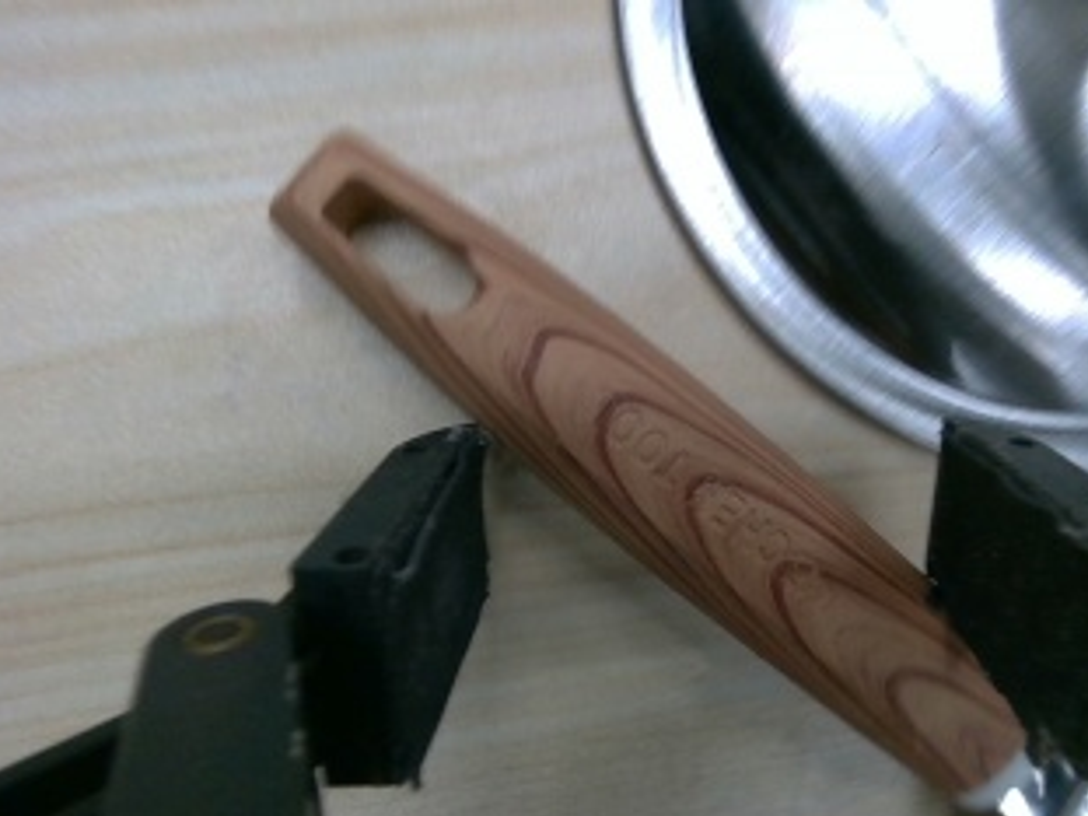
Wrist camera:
- What length does the wooden handle have? Measure in inches. Round it. Don't use digits.
- Five inches
- How broad is the wooden handle? Measure in inches. Round it. Don't use digits.
- One inch
